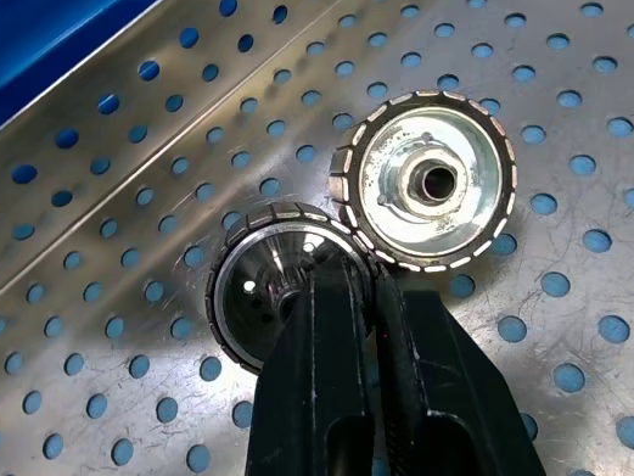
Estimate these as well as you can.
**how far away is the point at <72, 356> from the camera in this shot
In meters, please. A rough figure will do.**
0.14m

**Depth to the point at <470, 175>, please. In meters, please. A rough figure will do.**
0.12m

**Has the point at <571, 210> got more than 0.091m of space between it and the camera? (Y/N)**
Y

